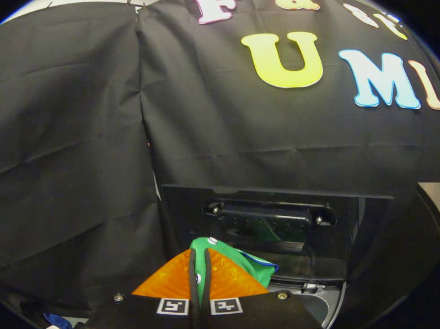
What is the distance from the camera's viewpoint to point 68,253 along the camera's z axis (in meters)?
0.435

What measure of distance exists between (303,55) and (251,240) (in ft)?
2.632

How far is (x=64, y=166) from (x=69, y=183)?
7.1 centimetres

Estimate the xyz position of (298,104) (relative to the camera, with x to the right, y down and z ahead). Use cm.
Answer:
(31.7, -27.4, 66.0)

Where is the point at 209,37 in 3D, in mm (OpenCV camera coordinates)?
(-32, -680, 660)

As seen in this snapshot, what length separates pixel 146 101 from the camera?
74.0 cm

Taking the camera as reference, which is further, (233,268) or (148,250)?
(148,250)

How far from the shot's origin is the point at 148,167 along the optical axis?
740mm

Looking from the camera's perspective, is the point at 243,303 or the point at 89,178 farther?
the point at 89,178

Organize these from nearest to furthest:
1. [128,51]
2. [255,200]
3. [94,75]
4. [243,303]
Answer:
[243,303] → [255,200] → [94,75] → [128,51]

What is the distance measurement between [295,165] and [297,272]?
0.525 metres

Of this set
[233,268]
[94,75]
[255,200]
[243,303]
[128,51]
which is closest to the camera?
[243,303]

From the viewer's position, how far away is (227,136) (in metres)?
0.764

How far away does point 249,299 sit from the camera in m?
0.063

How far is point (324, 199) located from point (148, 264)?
80.6 cm

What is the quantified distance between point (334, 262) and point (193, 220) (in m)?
0.282

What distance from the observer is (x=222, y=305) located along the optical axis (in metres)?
0.059

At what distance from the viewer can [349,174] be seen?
0.648 m

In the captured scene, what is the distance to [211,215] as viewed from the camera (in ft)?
0.974

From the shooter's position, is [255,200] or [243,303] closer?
[243,303]

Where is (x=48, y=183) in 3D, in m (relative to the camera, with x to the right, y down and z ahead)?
(-0.566, 0.063, 0.415)

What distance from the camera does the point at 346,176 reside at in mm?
654

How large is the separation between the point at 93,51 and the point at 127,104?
1.174 ft
